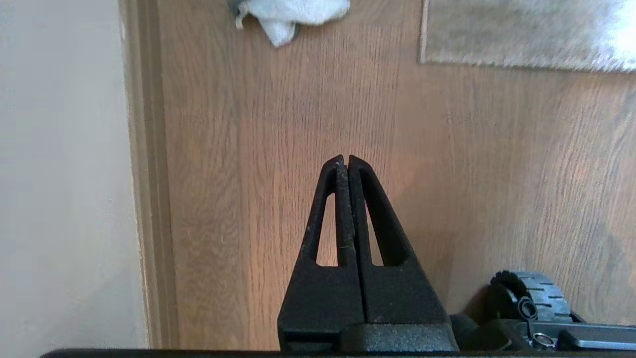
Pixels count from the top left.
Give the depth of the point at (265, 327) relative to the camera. 61 cm
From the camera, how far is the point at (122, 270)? 46 cm
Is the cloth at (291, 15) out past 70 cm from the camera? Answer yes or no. no
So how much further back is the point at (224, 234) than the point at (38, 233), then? 25 cm
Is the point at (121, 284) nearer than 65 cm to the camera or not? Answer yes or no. yes
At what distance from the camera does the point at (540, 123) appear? 52 cm
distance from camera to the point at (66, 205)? 35 cm
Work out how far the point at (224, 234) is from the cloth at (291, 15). 37 cm
